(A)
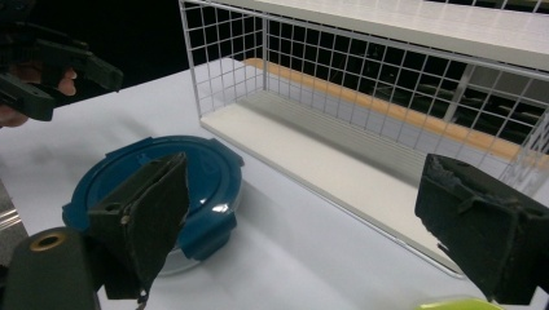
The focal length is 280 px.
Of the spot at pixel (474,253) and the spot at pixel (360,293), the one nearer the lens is the spot at pixel (474,253).
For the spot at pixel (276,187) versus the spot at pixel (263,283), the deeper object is the spot at pixel (276,187).
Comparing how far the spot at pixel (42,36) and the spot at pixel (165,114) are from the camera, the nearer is the spot at pixel (42,36).
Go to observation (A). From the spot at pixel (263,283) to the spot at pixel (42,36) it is 13 inches.
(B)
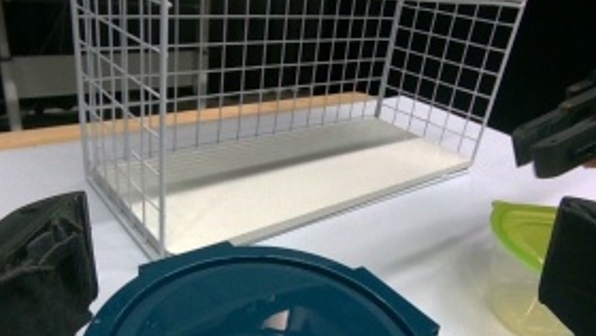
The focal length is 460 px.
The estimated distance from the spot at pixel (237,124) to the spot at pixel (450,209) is 11 inches.
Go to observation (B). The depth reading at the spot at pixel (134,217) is 14 inches.
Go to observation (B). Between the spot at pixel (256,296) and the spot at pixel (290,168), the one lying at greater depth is the spot at pixel (290,168).
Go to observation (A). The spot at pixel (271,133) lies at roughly 17 inches from the camera.
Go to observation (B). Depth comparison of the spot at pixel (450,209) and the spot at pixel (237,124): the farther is the spot at pixel (237,124).
